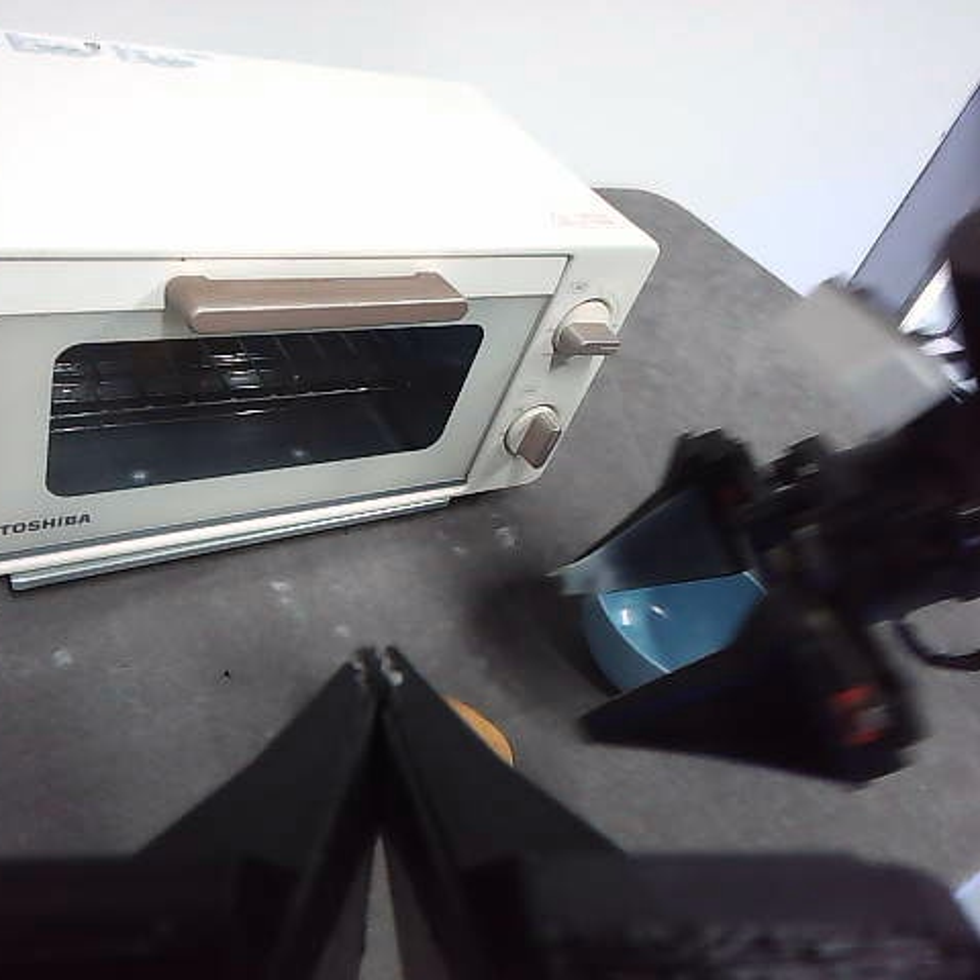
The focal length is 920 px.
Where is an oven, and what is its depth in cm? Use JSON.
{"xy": [262, 305], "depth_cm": 37.0}
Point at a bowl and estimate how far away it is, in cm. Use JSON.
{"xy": [668, 613], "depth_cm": 55.9}
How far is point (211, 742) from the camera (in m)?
0.441
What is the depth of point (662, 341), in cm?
88.2
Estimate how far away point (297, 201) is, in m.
0.418
